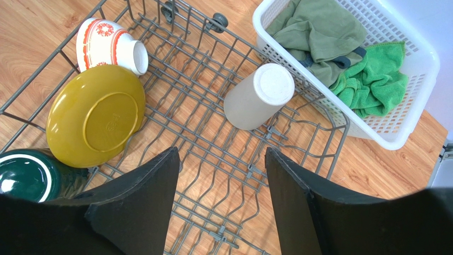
Starting above the tall beige cup at x=258, y=96, does the gripper need to move left in the image to reach the dark teal mug at x=23, y=177? Answer: yes
If a sheet slid horizontally across the camera's lens and covered the tall beige cup at x=258, y=96 before the dark teal mug at x=23, y=177, which side did it come in from, right or left? Answer: right
Dragging the small red-and-white patterned bowl at x=106, y=45 to the right in the image: away from the centre or toward the centre? Answer: toward the centre
